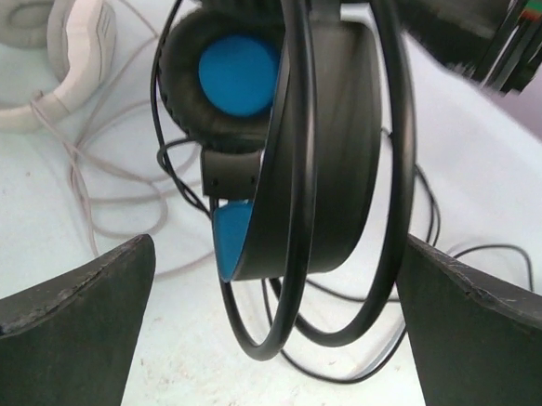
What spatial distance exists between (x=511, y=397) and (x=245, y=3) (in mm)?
151

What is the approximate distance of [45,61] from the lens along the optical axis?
0.506m

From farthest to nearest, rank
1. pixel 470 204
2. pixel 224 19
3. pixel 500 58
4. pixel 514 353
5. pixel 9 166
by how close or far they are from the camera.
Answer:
pixel 470 204 → pixel 9 166 → pixel 224 19 → pixel 500 58 → pixel 514 353

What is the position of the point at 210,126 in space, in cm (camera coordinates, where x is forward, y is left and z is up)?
(23.9, 3.6, 4.6)

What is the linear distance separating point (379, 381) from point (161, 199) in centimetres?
28.1

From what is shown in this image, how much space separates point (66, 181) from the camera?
42.6cm

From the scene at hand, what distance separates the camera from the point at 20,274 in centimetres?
37.1

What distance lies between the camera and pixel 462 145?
20.93 inches

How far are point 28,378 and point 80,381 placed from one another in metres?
0.022

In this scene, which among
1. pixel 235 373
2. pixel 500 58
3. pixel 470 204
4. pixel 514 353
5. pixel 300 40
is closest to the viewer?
pixel 514 353

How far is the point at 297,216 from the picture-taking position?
110 millimetres

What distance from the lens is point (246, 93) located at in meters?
0.240

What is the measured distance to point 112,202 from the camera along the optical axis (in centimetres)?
42.0

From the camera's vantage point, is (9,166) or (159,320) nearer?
(159,320)

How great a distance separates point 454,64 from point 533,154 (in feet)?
1.561

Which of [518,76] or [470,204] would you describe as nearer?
[518,76]

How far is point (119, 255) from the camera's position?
11.8cm

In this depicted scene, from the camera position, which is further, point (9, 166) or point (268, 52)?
point (9, 166)

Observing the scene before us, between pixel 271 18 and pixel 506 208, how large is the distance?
44.8 cm

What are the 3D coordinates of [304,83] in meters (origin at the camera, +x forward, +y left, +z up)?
(0.105, -0.009, 0.032)

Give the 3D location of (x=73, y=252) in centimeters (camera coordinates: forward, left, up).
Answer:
(38.8, 18.9, -4.7)

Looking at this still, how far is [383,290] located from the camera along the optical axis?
0.425ft

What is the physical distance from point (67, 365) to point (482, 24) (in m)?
0.178
